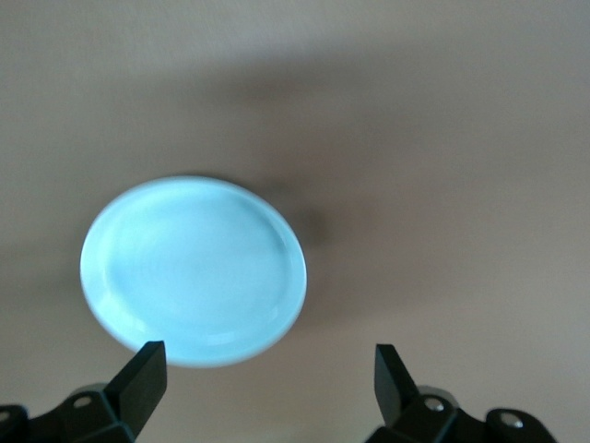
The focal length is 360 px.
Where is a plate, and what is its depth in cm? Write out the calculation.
Position in the image: (194, 265)
Opposite edges: (80, 271), (305, 271)
Span in pixels = 305 - 80 = 225 px
Physical span ~ 18.8 cm
Distance = focal length * physical span / span in pixels = 360 * 18.8 / 225 = 30.1 cm
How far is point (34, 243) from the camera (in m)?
0.29
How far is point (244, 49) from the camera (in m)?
0.24
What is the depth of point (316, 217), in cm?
30.1
